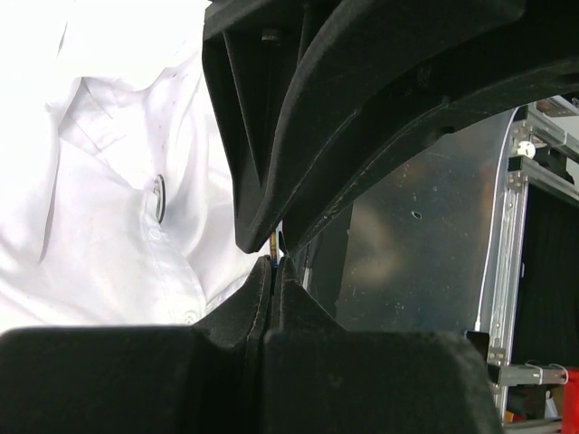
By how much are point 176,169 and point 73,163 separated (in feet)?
0.265

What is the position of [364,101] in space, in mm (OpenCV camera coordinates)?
(16, -27, 79)

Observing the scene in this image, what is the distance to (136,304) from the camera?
0.240 meters

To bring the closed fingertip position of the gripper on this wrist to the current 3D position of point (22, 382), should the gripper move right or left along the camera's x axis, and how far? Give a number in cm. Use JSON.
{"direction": "left", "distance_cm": 1.7}

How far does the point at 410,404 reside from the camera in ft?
0.097

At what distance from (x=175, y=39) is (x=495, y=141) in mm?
625

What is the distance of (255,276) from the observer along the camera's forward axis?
11.9 cm

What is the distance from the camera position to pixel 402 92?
9.2 cm

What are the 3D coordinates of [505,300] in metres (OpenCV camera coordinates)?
(0.427, 0.159, 0.703)

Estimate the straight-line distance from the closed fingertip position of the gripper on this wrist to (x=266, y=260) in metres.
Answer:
0.012

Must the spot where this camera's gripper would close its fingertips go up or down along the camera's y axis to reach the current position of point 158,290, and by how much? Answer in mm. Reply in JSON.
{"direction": "down", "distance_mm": 28}

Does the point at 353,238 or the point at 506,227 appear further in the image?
the point at 506,227

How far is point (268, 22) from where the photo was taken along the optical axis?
92 mm

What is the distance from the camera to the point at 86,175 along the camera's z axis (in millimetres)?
278

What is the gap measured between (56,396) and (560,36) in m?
0.091

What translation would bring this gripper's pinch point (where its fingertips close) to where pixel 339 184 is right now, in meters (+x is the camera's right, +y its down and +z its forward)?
(0.022, -0.031, -0.033)

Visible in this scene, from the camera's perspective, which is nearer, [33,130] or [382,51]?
[382,51]

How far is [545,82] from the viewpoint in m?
0.074

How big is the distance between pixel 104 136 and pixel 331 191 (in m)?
0.299

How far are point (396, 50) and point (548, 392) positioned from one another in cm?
96.5

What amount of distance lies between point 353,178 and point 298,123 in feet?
0.113

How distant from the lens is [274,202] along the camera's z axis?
4.41 inches

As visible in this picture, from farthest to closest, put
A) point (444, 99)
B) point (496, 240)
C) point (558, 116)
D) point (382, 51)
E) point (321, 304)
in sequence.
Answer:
point (558, 116)
point (496, 240)
point (321, 304)
point (444, 99)
point (382, 51)

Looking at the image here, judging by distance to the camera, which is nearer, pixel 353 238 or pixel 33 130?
pixel 33 130

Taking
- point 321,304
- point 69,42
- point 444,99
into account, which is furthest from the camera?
point 321,304

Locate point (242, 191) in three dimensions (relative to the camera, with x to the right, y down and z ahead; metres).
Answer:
(-0.018, -0.011, 0.132)

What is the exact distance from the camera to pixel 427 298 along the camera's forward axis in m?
0.591
